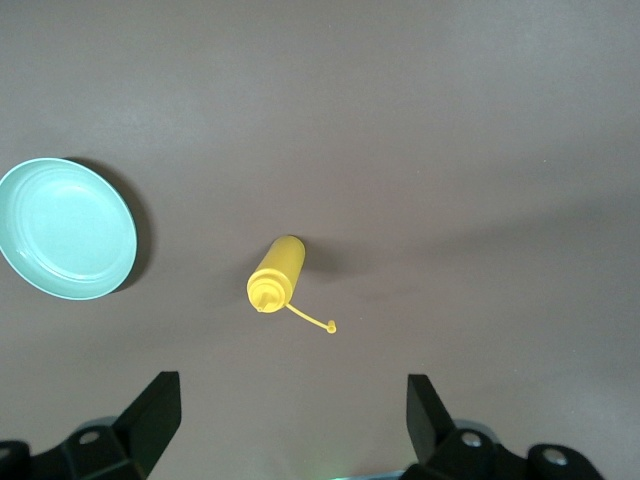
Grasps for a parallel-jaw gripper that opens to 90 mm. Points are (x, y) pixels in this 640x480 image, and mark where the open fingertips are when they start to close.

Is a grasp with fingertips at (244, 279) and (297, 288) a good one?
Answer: Yes

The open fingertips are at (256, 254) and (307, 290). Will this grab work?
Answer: No

